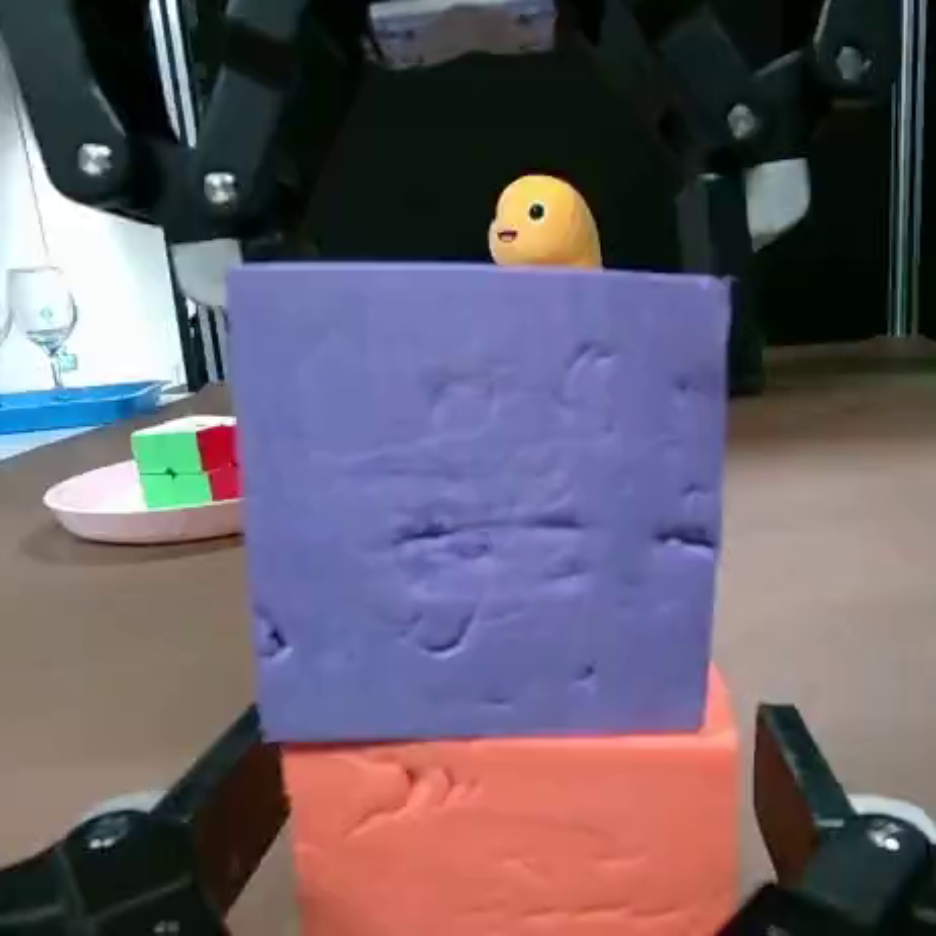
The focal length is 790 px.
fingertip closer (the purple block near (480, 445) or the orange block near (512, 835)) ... orange block
